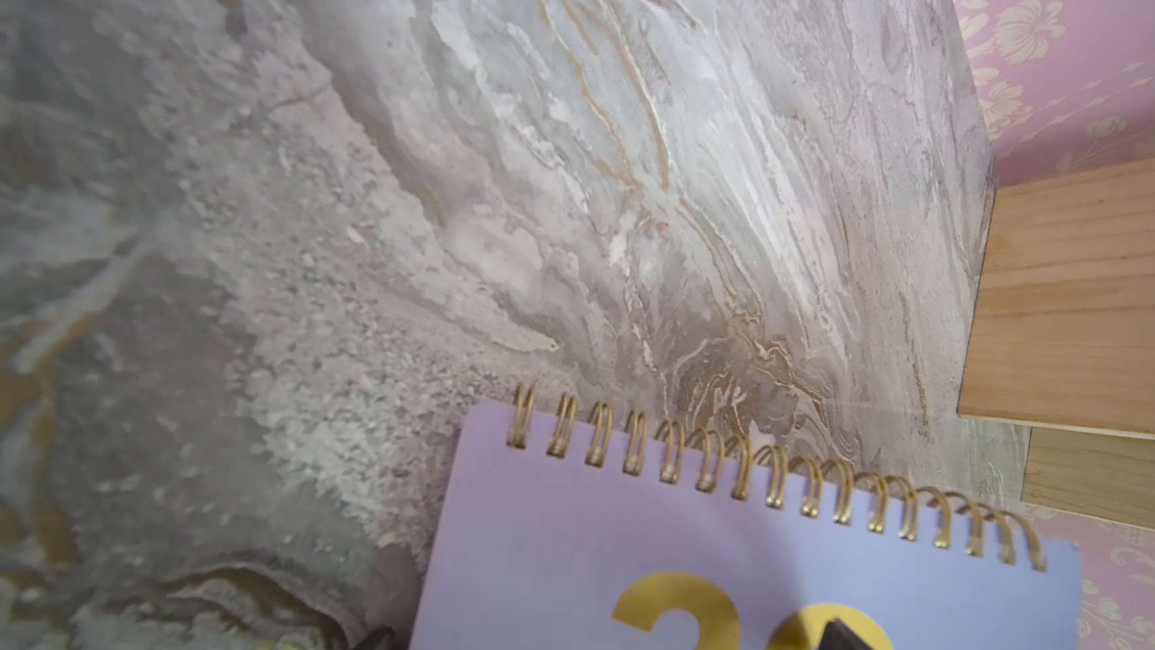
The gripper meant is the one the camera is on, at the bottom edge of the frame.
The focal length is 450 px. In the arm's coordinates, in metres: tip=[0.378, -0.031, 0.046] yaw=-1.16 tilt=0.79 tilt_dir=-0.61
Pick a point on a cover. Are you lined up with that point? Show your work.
Cover: pixel (669, 554)
Where the gripper would land if lowered straight down: (611, 645)
Error right in the picture ≈ 0.013 m
Error up in the picture ≈ 0.016 m
Picture right, in the arm's axes = (cos(yaw), sin(yaw)) = (cos(-1.16), sin(-1.16)) = (0.399, -0.917)
Picture up, in the arm's axes = (-sin(yaw), cos(yaw)) = (0.917, 0.399)
Move = error right × picture right + error up × picture up = 0.013 × (0.399, -0.917) + 0.016 × (0.917, 0.399) = (0.020, -0.006) m
New position = tip + move = (0.378, -0.031) + (0.020, -0.006) = (0.398, -0.037) m
Distance to move = √(0.020² + (-0.006)²) = 0.021 m
Lined up (within 0.02 m)? 0.021 ≥ 0.02, so no
